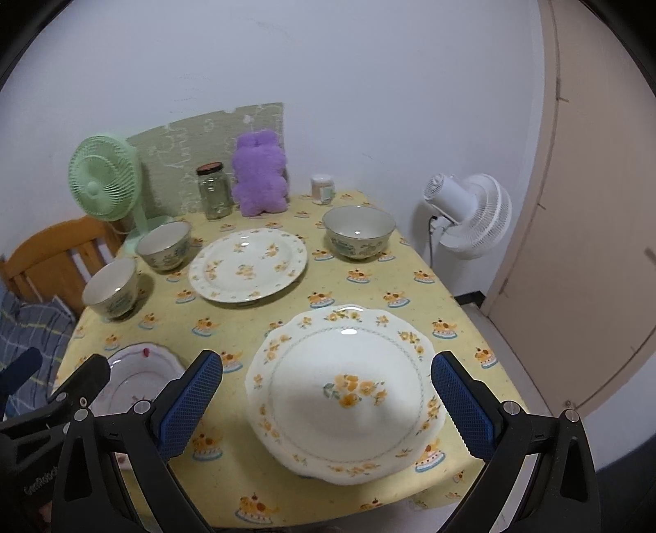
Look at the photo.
Taking depth into account, what's the distance between the spot at pixel (232, 121) and the spot at pixel (272, 436)? Reply in plain English.
=> The 3D distance between the spot at pixel (232, 121) and the spot at pixel (272, 436) comes to 68.1 centimeters.
Looking at this photo, is the spot at pixel (354, 279) or the spot at pixel (272, 436) farther from where the picture was taken? Reply in plain English.
=> Of the spot at pixel (354, 279) and the spot at pixel (272, 436), the camera is farther from the spot at pixel (354, 279).
Quick one: the spot at pixel (170, 332) or the spot at pixel (232, 121), which is farther out from the camera? Reply in plain English.
=> Of the pair the spot at pixel (232, 121) and the spot at pixel (170, 332), the one farther out is the spot at pixel (232, 121).
Give me the depth of the spot at pixel (151, 263). Reply in plain English.
=> The spot at pixel (151, 263) is at a depth of 39.1 centimeters.
The spot at pixel (205, 253) — depth? Reply in plain English.
=> In this image, the depth of the spot at pixel (205, 253) is roughly 42.8 centimeters.
In this picture, how far from the camera is the spot at pixel (498, 165)? Reply in plain English.
=> The distance from the camera to the spot at pixel (498, 165) is 77.7 centimeters.
